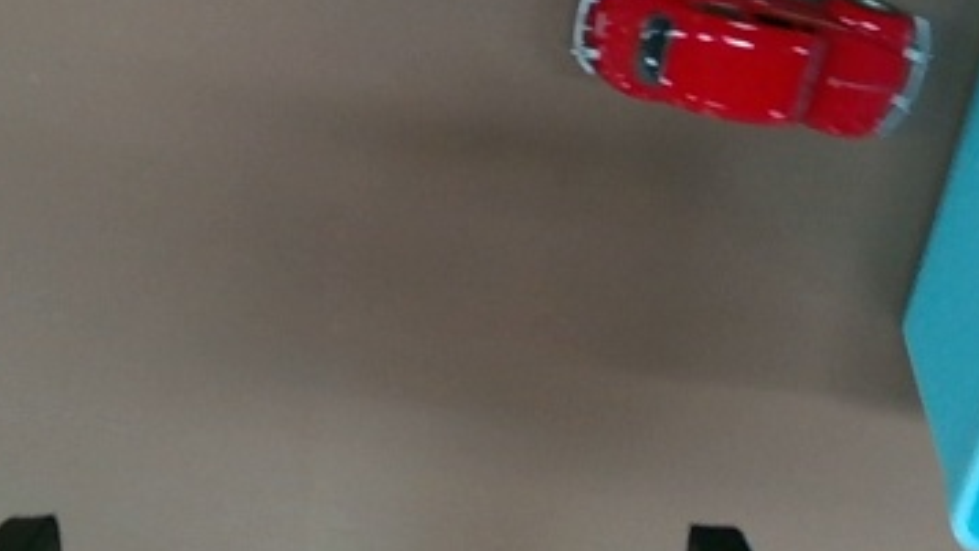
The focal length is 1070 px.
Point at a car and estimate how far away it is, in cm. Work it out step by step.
Position in the image: (686, 37)
Edges: (576, 10), (919, 84)
Apparent span = √((919 − 576)² + (84 − 10)²) = 351 px
True span ≈ 11.3 cm
Depth = focal length × true span ÷ apparent span = 1070 × 11.3 ÷ 351 = 34.4 cm
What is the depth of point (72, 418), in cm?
47.8
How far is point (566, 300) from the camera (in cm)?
42.4
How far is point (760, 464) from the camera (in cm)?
45.2
